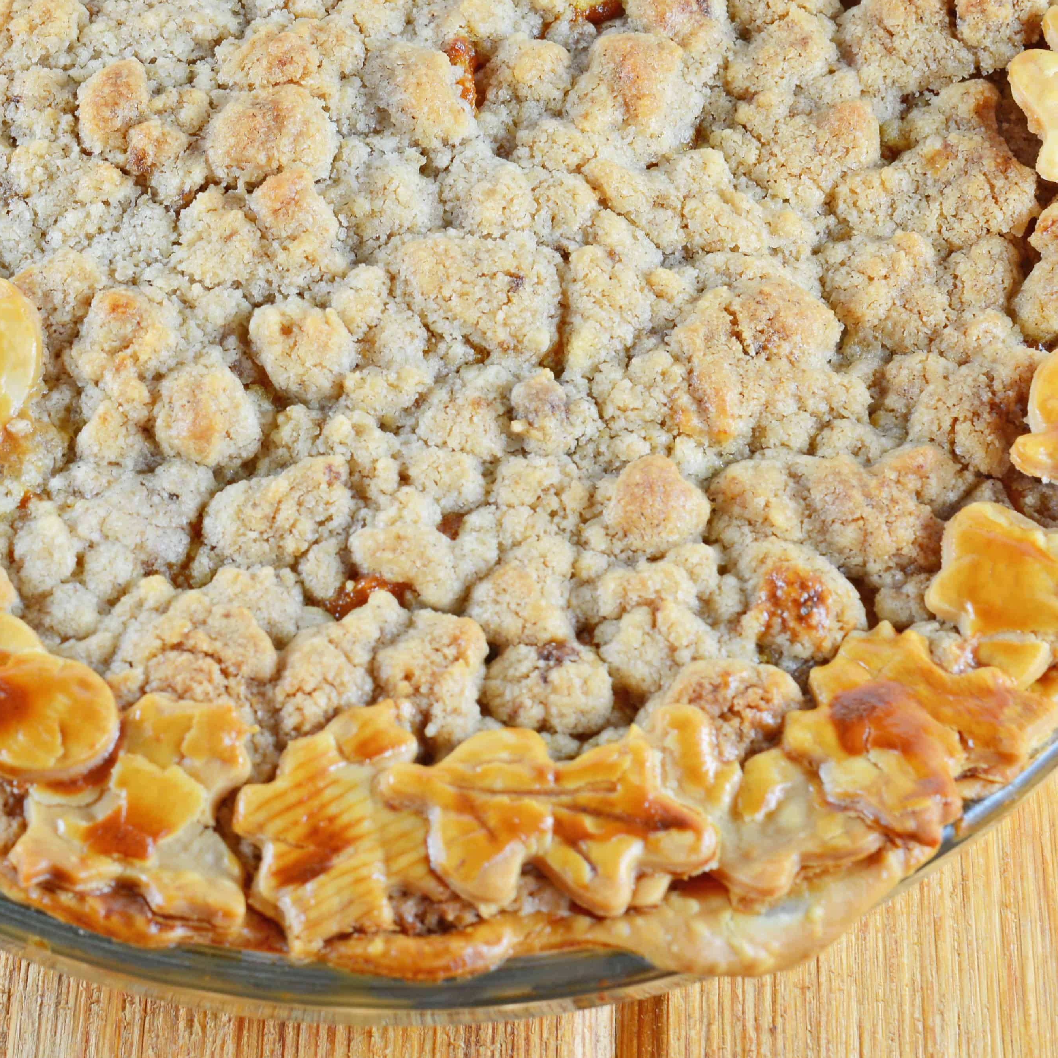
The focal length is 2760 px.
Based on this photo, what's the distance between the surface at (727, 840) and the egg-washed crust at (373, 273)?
8.7 centimetres

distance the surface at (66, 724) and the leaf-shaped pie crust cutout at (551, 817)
5.7 centimetres

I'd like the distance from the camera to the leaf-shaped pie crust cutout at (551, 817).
31.2 centimetres

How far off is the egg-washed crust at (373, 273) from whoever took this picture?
35.8 centimetres

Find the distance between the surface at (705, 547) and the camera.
33.9 centimetres

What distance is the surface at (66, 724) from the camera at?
31.9 centimetres

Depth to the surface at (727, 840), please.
31.5 centimetres

